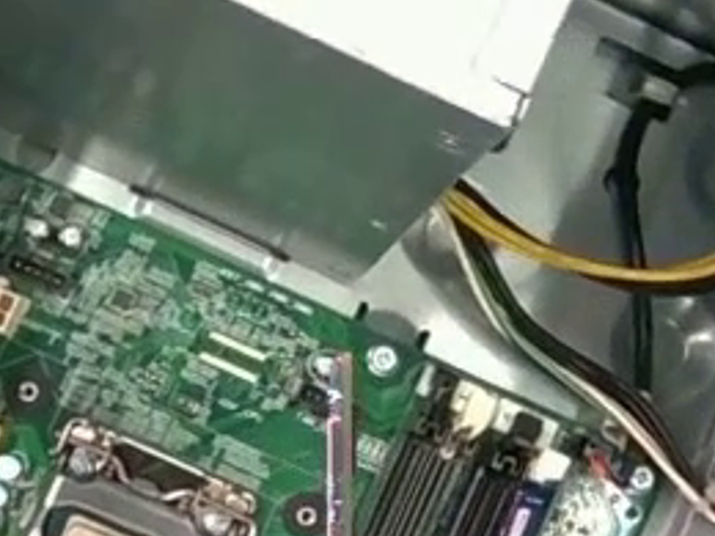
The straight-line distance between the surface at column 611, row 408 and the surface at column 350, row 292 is 0.072 meters.
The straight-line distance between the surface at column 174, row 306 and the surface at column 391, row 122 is 0.130 meters.
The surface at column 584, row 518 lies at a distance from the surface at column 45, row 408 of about 0.139 meters.
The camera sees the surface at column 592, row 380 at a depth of 0.279 meters.
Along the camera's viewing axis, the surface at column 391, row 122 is 0.155 meters out.
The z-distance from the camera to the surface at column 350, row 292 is 0.288 meters.
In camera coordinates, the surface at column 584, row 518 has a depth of 0.277 meters.
